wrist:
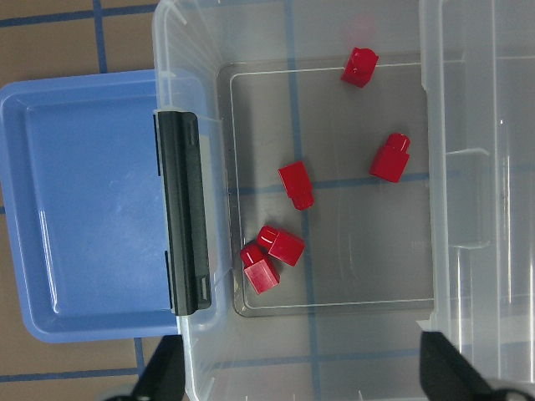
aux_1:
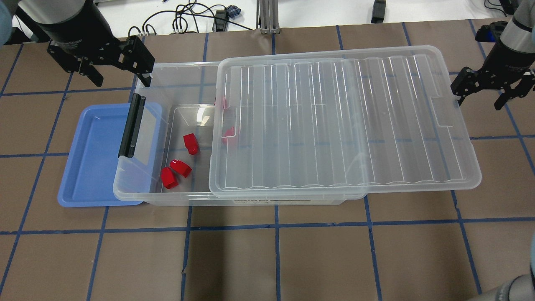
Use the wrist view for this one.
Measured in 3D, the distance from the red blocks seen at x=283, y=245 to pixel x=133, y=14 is 34 centimetres.
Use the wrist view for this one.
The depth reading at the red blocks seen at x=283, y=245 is 47 centimetres.
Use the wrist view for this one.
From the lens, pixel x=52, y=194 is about 50 centimetres away.
